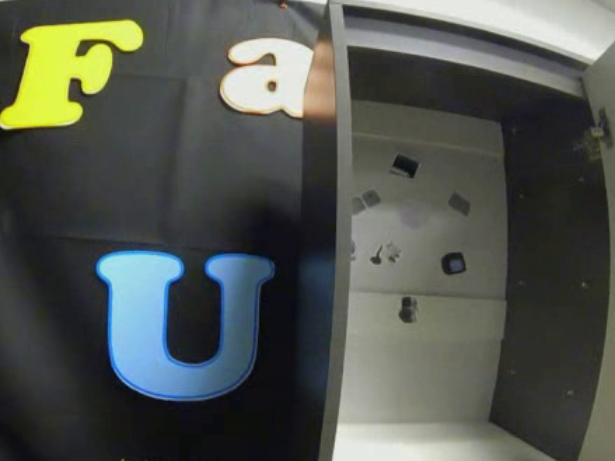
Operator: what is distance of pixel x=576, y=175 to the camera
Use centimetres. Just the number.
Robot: 59.6
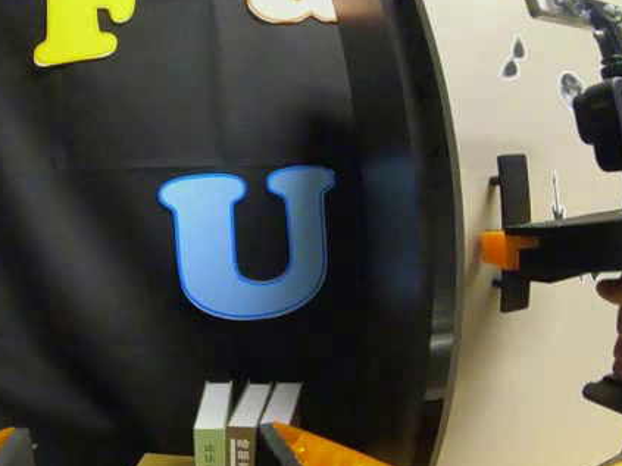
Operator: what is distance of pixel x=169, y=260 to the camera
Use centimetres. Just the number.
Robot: 87.1
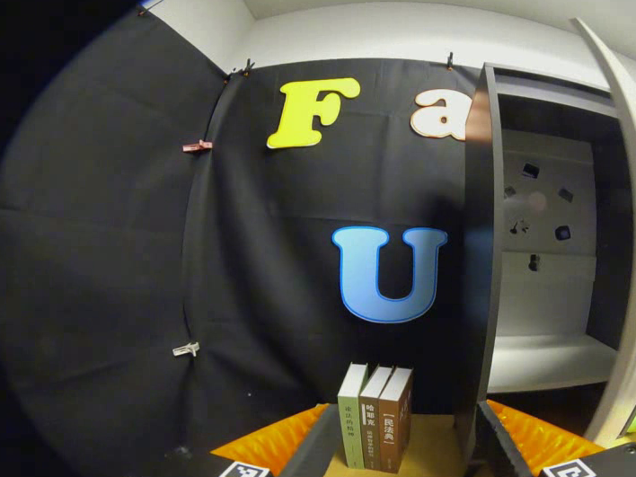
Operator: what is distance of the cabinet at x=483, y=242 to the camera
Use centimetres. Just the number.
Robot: 40.9
